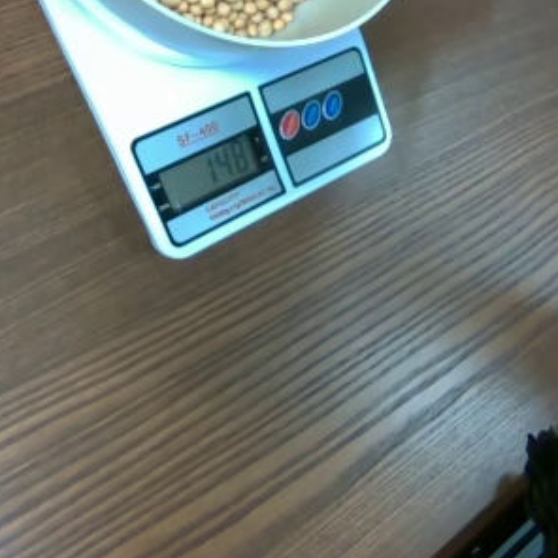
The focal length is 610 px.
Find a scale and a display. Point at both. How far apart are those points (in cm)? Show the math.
Scale: at (234, 134), depth ≈ 30.3 cm
Display: at (217, 166), depth ≈ 30.1 cm
Difference across the image ≈ 1.8 cm
Depth difference = 30.3 − 30.1 = 0.2 cm
Straight-line distance = √(difference across the image² + depth difference²) = √(1.8² + 0.2²) = 1.8 cm
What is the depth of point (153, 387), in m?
0.30
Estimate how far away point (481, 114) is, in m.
0.40
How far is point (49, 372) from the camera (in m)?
0.28
